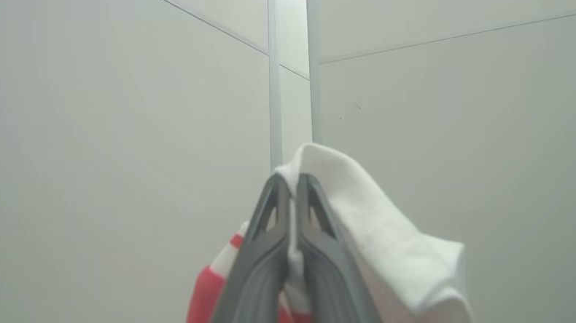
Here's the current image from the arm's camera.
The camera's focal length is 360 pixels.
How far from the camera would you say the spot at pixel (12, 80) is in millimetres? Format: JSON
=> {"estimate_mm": 482}
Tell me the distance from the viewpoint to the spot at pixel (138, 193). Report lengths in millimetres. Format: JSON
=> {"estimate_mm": 636}
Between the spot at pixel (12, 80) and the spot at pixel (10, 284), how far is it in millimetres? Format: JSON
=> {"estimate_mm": 272}
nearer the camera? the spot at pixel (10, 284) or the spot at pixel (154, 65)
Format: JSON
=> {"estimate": "spot at pixel (10, 284)"}
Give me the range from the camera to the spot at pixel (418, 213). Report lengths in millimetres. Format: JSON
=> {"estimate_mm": 747}
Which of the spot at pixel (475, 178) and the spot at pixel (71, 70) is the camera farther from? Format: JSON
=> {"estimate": "spot at pixel (475, 178)"}
